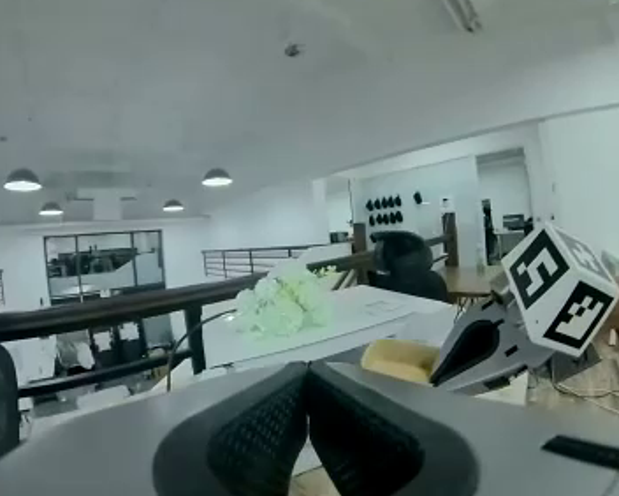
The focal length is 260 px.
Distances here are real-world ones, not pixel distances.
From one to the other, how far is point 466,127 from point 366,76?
5.296 feet

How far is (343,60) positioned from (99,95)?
12.048 feet

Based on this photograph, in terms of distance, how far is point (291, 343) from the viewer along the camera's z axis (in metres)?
0.381

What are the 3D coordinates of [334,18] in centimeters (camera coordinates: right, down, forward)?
(30.9, -262.7, 242.5)

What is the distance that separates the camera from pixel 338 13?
92.24 inches

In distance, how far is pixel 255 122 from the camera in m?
4.652

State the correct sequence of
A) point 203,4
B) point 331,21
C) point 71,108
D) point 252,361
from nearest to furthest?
1. point 252,361
2. point 203,4
3. point 331,21
4. point 71,108

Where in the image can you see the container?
[400, 359]

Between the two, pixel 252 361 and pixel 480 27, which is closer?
pixel 252 361

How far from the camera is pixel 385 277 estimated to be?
3.693ft

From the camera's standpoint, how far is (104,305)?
68.5 cm

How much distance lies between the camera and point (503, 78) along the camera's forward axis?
91.95 inches

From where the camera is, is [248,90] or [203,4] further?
[248,90]

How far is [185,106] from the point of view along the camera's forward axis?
3.826 metres

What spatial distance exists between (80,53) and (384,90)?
400.0 centimetres

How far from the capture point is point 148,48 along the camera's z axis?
7.904 feet

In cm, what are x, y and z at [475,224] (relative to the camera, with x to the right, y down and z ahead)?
(301.3, -39.6, 437.4)

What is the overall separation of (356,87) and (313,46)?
0.898 metres
